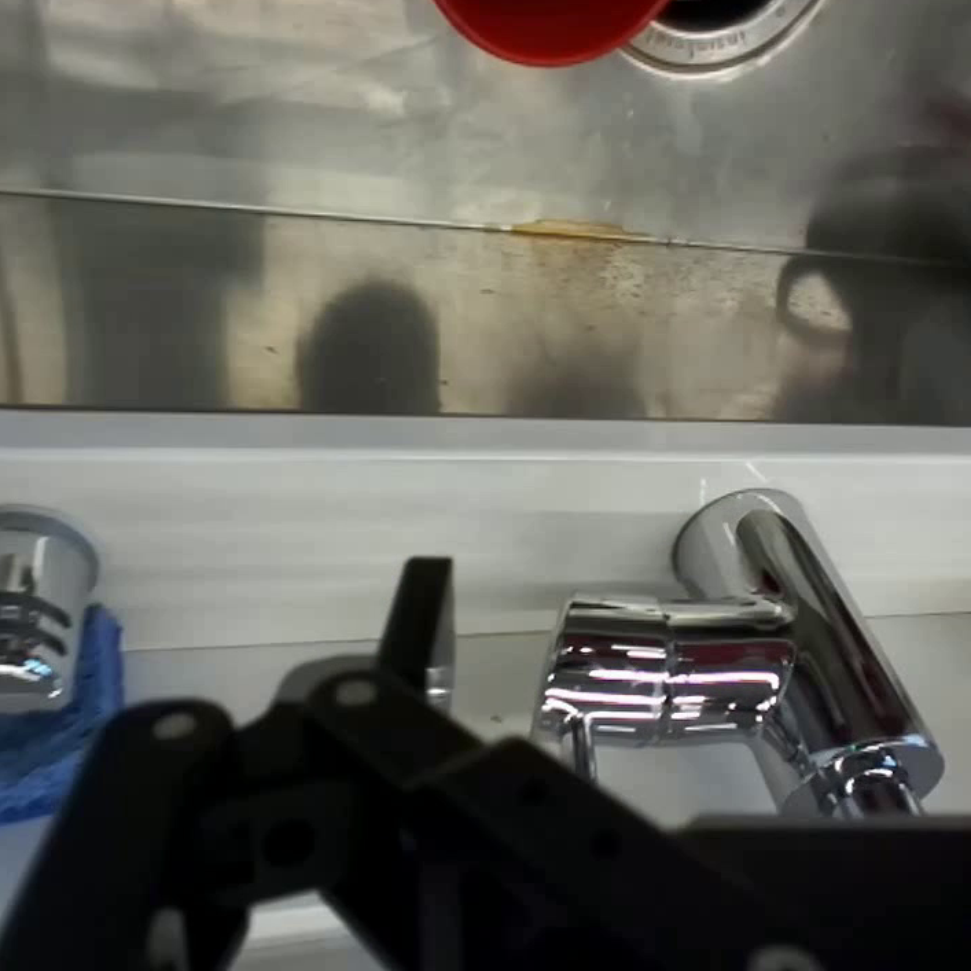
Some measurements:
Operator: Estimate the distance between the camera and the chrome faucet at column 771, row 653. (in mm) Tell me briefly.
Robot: That's 316 mm.
